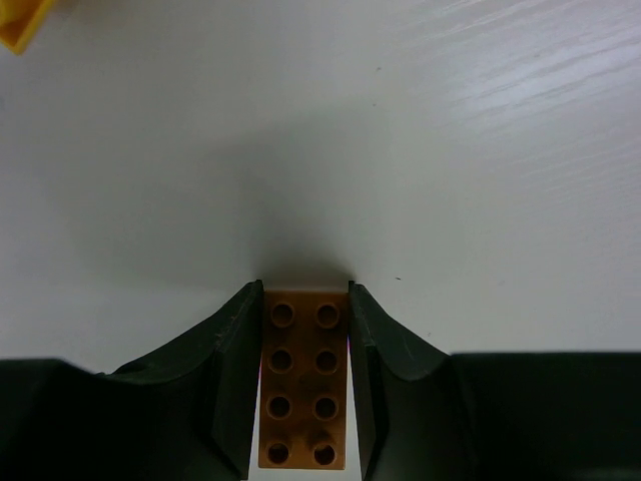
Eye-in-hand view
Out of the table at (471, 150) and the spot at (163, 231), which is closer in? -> the table at (471, 150)
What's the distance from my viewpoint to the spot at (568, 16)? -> 9.1 cm
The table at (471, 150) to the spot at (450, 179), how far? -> 1.1 cm
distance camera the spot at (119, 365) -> 18.7 cm
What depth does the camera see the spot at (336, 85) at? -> 10.1 cm
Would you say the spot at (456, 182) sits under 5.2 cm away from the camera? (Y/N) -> N
